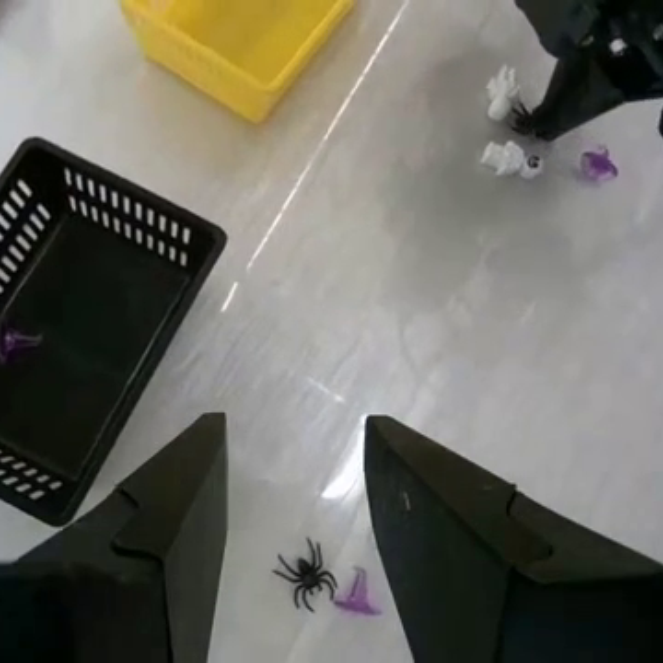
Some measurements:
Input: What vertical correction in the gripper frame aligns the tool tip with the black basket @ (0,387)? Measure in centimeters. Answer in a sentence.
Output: In gripper coordinates, the vertical correction needed to align with the black basket @ (0,387) is 7.6 cm down.
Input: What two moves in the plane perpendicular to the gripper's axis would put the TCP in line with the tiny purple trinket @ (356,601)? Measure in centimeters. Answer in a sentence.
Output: Aligning the claw with the tiny purple trinket @ (356,601) in the gripper's frame takes 4.6 cm right and 17.4 cm down.
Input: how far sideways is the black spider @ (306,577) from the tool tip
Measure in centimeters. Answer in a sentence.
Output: The left/right gap between the gripper fingers and the black spider @ (306,577) measures 2.1 cm right.
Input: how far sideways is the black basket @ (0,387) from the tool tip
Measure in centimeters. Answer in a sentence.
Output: The left/right gap between the gripper fingers and the black basket @ (0,387) measures 13.9 cm left.
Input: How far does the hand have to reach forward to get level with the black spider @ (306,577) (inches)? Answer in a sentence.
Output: The remaining forward travel before the fingers are even with the black spider @ (306,577) is 5.8 in.
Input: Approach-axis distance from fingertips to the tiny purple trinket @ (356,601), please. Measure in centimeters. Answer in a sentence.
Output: The axial distance from the jaws to the tiny purple trinket @ (356,601) is 14.3 cm.
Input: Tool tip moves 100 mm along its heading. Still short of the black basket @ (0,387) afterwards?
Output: yes
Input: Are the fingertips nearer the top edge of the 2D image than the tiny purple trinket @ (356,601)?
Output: Yes.
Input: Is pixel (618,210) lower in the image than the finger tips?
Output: No.
